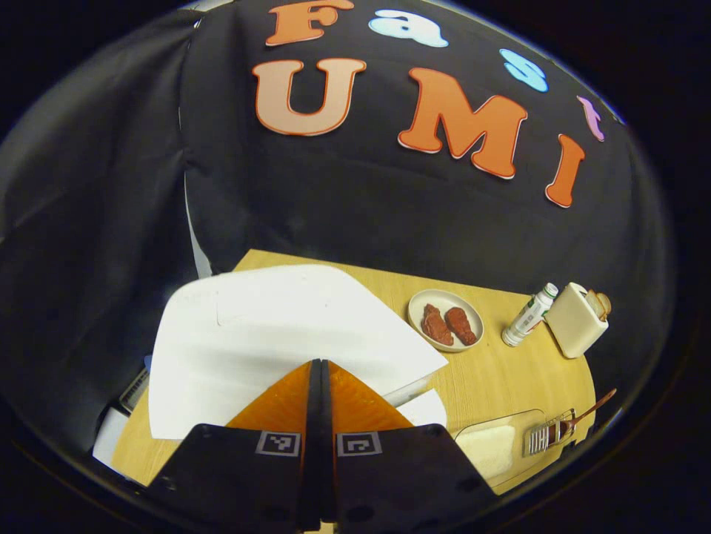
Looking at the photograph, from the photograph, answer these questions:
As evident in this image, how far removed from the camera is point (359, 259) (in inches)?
30.49

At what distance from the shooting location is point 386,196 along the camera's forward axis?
2.057 ft

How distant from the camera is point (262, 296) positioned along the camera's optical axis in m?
0.226

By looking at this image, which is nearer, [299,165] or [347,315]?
[347,315]

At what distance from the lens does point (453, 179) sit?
56.9cm

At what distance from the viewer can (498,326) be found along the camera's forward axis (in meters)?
0.542

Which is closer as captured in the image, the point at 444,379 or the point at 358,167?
the point at 444,379

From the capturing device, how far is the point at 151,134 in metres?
0.373

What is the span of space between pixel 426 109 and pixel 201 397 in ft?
2.332

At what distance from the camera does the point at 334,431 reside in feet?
0.236

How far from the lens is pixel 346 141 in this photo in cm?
53.7

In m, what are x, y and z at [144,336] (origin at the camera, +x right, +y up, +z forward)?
(-0.790, -0.307, 0.595)

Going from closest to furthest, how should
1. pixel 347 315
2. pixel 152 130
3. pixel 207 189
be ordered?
pixel 347 315 → pixel 152 130 → pixel 207 189

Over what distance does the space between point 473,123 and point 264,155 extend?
1.950 feet

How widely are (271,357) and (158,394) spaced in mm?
101

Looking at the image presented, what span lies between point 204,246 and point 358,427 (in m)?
0.943

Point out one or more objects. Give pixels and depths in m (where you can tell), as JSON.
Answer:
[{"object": "white rice cooker", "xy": [260, 334], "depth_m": 0.185}, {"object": "chopstick holder", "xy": [545, 437]}, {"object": "wooden spoon", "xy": [589, 411]}]

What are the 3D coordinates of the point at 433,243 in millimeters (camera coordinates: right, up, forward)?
(243, 81, 701)
